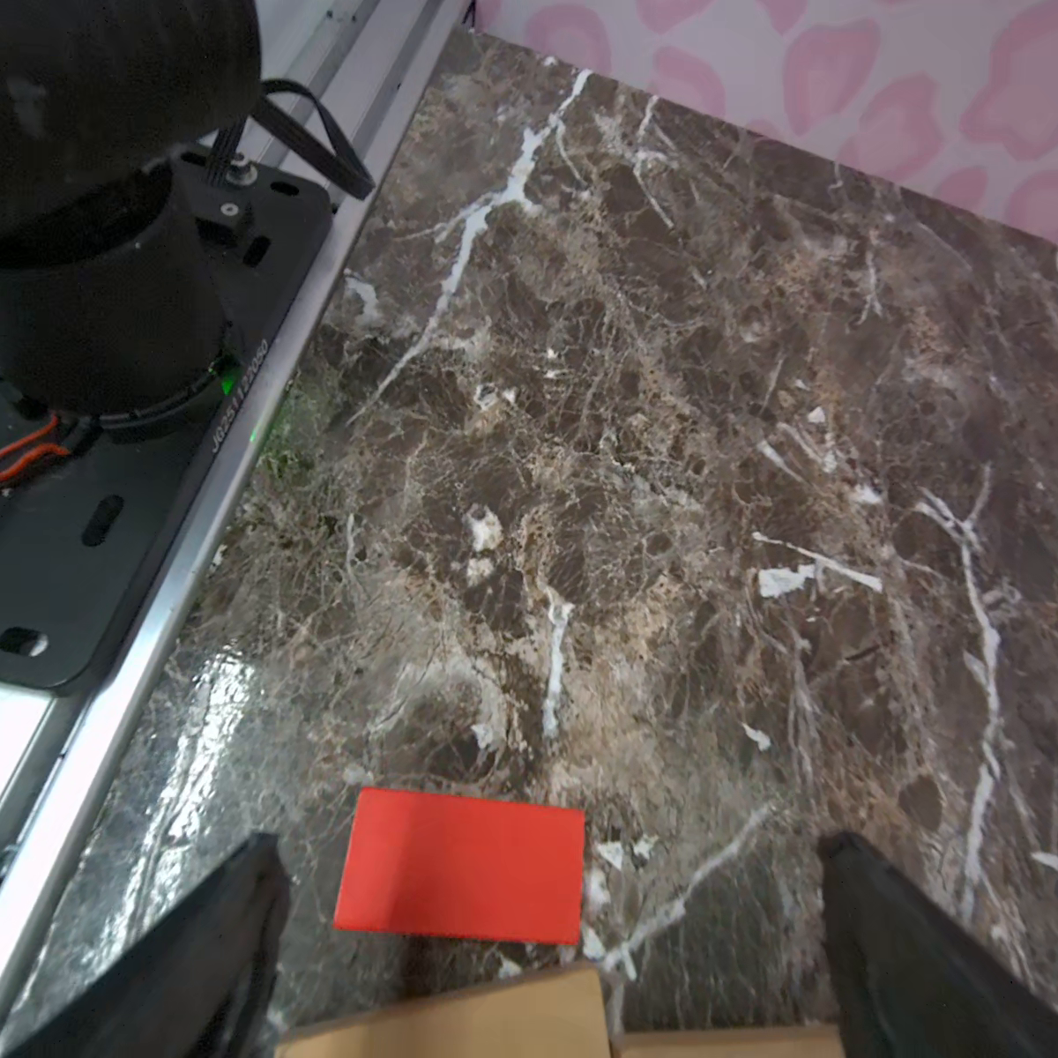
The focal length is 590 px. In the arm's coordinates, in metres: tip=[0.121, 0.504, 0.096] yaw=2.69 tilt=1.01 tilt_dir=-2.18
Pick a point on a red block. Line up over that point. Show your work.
Red block: pixel (461, 865)
Going straight down, the gripper lands at: (489, 879)
Error right in the picture ≈ -0.007 m
Error up in the picture ≈ 0.002 m
Picture right, in the arm's axes = (cos(yaw), sin(yaw)) = (cos(2.69), sin(2.69)) = (-0.900, 0.436)
Picture up, in the arm's axes = (-sin(yaw), cos(yaw)) = (-0.436, -0.900)
Move = error right · picture right + error up · picture up = -0.007 · (-0.900, 0.436) + 0.002 · (-0.436, -0.900) = (0.005, -0.005) m
Target = tip + move = (0.121, 0.504) + (0.005, -0.005) = (0.126, 0.499) m
Distance to move = √(0.005² + (-0.005)²) = 0.007 m
Lined up already (within 0.02 m)? 0.007 < 0.02, so yes
